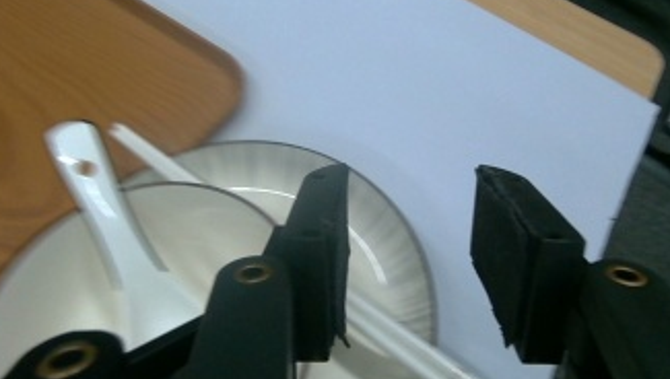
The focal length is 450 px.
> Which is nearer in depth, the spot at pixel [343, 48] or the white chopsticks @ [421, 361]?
The white chopsticks @ [421, 361].
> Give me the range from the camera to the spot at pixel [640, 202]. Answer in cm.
106.8 centimeters.
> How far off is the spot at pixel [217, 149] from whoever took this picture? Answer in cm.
24.8 centimeters.
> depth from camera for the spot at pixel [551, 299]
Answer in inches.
2.8 inches.
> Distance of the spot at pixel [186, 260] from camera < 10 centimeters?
No.
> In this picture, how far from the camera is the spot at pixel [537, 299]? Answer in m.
0.072 meters.
